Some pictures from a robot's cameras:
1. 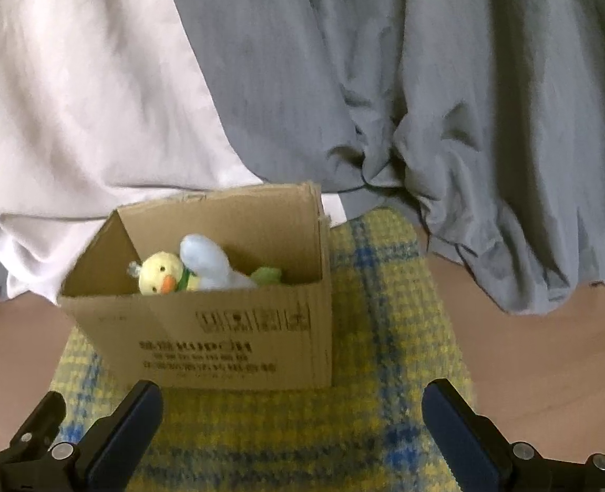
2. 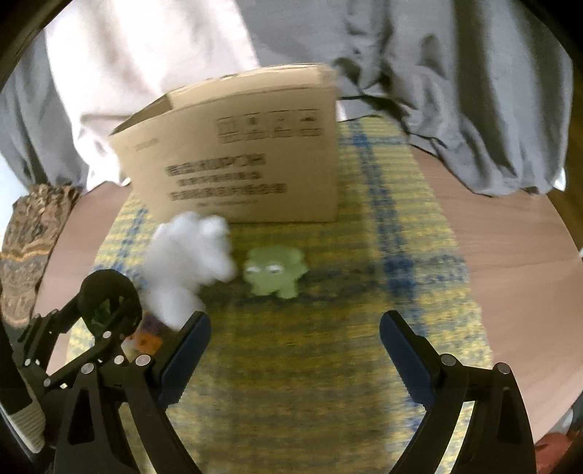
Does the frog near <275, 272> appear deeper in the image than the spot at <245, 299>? no
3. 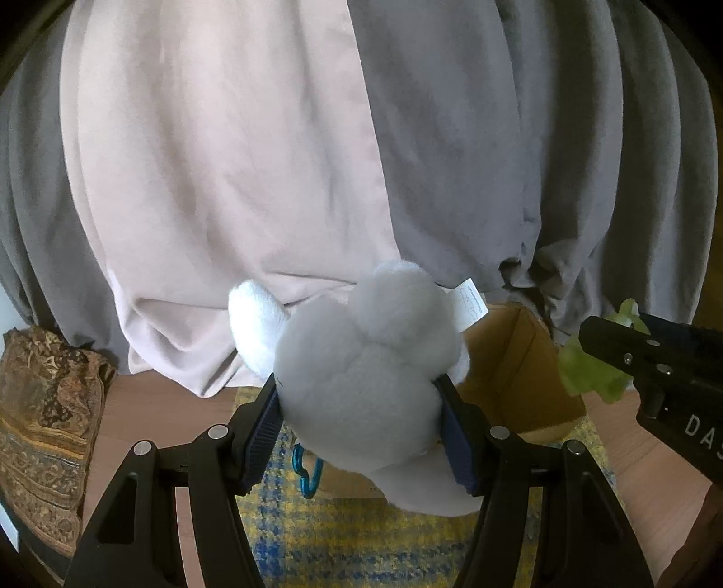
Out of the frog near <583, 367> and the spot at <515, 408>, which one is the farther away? the spot at <515, 408>
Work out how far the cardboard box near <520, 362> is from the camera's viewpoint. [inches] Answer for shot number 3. roughly 10.8 inches
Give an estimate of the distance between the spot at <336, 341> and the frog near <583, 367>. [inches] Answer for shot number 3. roughly 5.2 inches
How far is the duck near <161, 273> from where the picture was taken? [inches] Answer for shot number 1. roughly 12.7 inches
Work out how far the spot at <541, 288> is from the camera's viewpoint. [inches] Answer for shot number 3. roughly 16.1 inches
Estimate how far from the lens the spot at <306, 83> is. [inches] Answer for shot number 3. roughly 8.4 inches
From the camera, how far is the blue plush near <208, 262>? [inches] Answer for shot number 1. roughly 10.3 inches
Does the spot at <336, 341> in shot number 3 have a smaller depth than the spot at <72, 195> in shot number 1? yes
